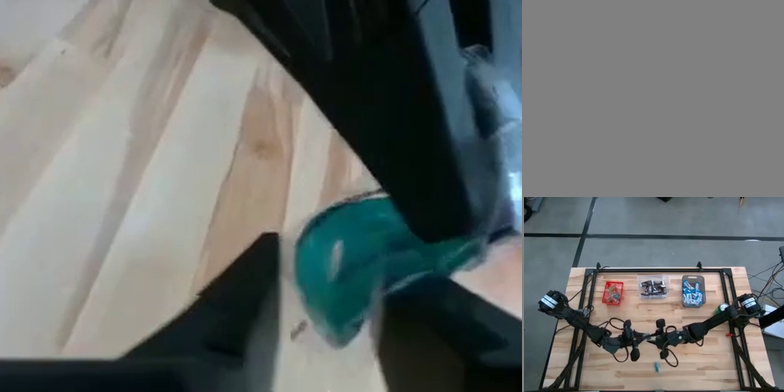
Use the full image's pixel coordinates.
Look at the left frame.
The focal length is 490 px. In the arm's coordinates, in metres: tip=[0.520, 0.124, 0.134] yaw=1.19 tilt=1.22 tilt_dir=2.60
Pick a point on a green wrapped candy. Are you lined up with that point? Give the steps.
Green wrapped candy: pixel (353, 266)
Spot straight below the gripper: (335, 262)
Offset right in the picture ≈ -0.003 m
Offset up in the picture ≈ -0.010 m
Picture right, in the arm's axes = (cos(yaw), sin(yaw)) = (cos(1.19), sin(1.19)) = (0.372, 0.928)
Picture up, in the arm's axes = (-sin(yaw), cos(yaw)) = (-0.928, 0.372)
Move = offset right × picture right + offset up × picture up = -0.003 × (0.372, 0.928) + (-0.010) × (-0.928, 0.372) = (0.008, -0.007) m
Goal = tip + move = (0.520, 0.124) + (0.008, -0.007) = (0.528, 0.117) m
Length of the move = √(0.008² + (-0.007)²) = 0.011 m
Lined up (within 0.02 m)? 0.011 < 0.02, so yes
